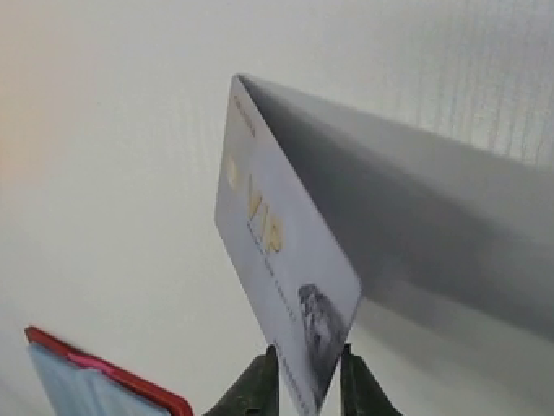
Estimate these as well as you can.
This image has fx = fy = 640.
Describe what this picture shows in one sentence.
A silvery VIP card stands tilted between two dark gripper fingers above a pale surface, with a red and light blue object in the lower left corner.
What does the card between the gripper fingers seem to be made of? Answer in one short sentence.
It seems to be made of plastic.
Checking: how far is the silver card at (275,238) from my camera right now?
around 161 mm
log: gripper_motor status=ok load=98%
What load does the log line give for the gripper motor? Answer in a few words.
98%
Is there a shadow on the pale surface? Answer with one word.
Yes
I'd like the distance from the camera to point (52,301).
around 351 mm
